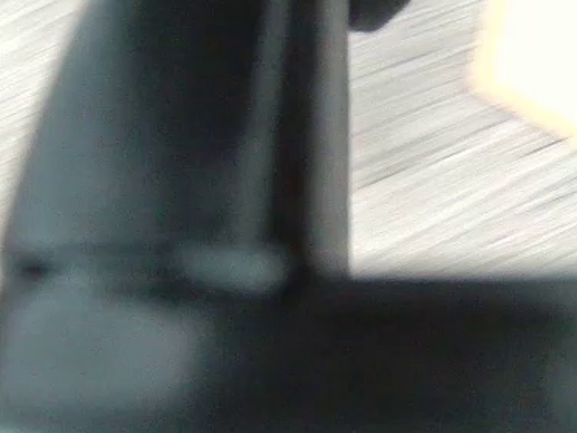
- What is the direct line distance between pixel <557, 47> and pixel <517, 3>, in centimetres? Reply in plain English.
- The distance separating pixel <557, 47> and pixel <517, 3> is roughly 2.5 centimetres.
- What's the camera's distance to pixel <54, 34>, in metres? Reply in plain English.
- Along the camera's viewing axis, pixel <54, 34> is 0.189 metres out.
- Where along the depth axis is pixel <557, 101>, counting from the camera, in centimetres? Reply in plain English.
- The camera sees pixel <557, 101> at a depth of 16.1 centimetres.
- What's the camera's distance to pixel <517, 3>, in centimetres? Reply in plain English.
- The camera sees pixel <517, 3> at a depth of 16.7 centimetres.
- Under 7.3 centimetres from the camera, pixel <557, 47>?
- no
